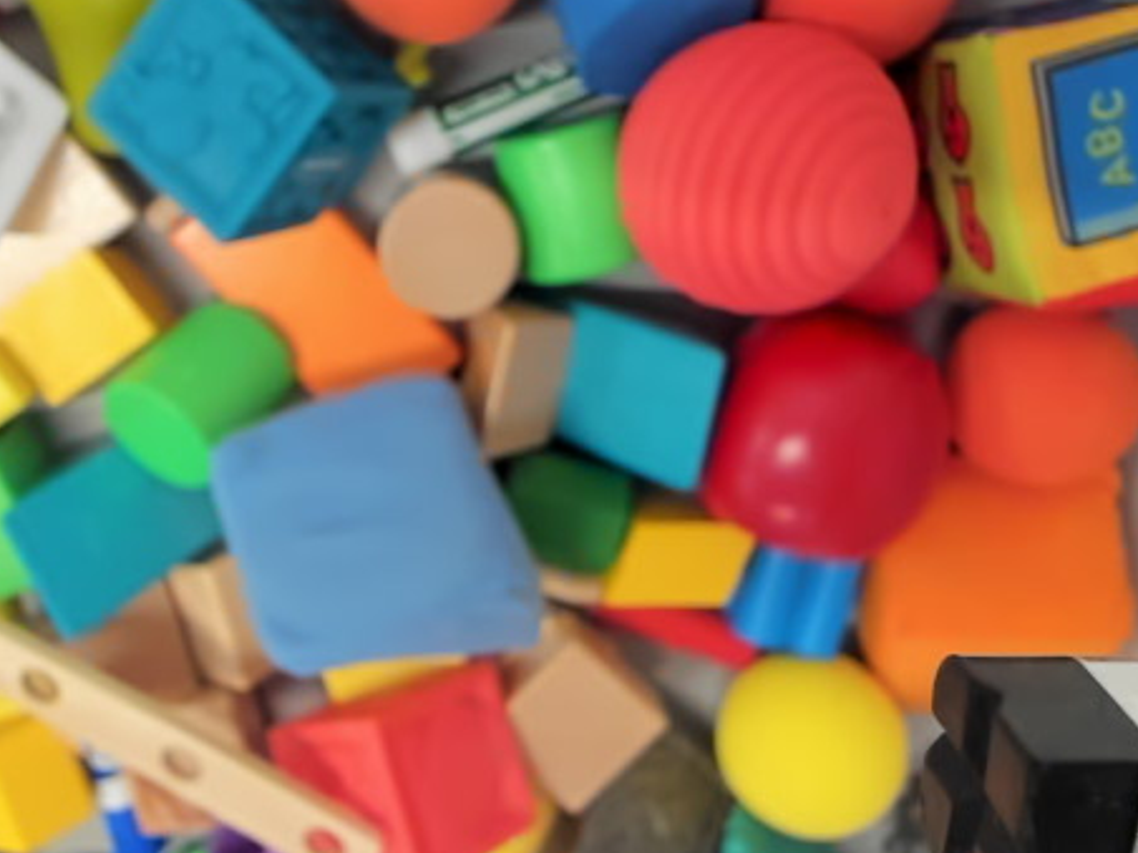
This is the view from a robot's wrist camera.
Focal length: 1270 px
After turning this image 90 degrees to the right, is the blue block at pixel (x=376, y=542) in the top or bottom half?
Answer: Top.
Looking through the camera, which side of the red block at pixel (x=421, y=756) does the green cylinder at pixel (x=215, y=373) not sit on, right or left?
Answer: Right.
When swapping the red block at pixel (x=421, y=756) and the green cylinder at pixel (x=215, y=373), which object travels toward the right of the frame: the green cylinder at pixel (x=215, y=373) or the red block at pixel (x=421, y=756)?
Answer: The green cylinder.
